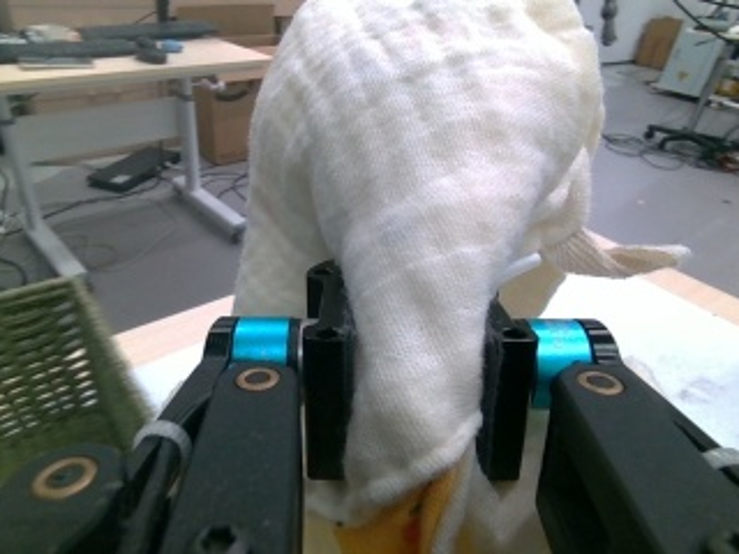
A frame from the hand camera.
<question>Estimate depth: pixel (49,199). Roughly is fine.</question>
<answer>77 inches.</answer>
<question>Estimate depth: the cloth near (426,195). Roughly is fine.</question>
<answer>4 inches.</answer>
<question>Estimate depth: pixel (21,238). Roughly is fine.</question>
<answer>67 inches.</answer>
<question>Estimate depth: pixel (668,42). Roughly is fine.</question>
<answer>181 inches.</answer>
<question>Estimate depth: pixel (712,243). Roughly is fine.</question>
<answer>87 inches.</answer>
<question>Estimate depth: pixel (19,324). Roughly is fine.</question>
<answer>12 inches.</answer>
